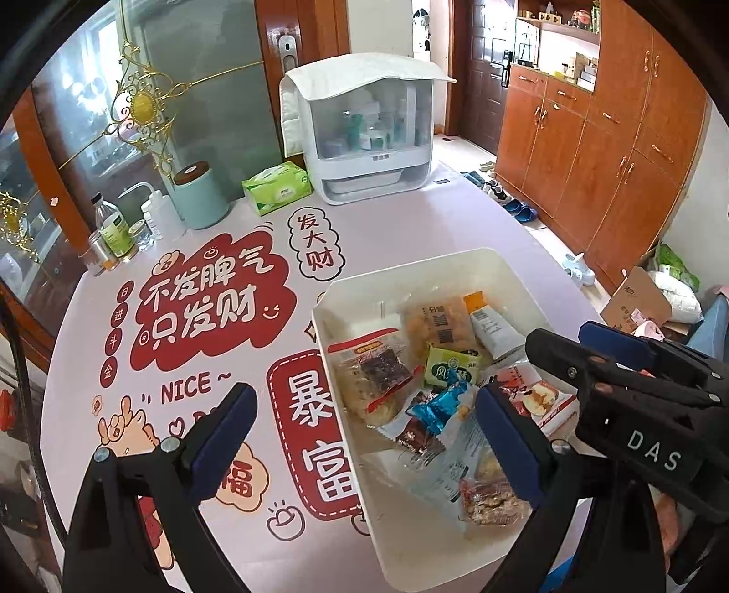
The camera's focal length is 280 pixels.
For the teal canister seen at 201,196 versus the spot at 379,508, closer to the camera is the spot at 379,508.
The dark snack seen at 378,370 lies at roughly 281 mm from the camera.
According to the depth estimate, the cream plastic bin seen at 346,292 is 324 mm from the camera.
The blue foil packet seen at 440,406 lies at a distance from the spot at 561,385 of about 150 mm.
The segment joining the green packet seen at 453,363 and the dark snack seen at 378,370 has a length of 79 mm.
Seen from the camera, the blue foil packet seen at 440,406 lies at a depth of 235 mm.
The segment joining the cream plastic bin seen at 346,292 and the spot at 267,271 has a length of 197 mm.
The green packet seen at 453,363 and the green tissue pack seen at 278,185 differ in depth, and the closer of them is the green packet.
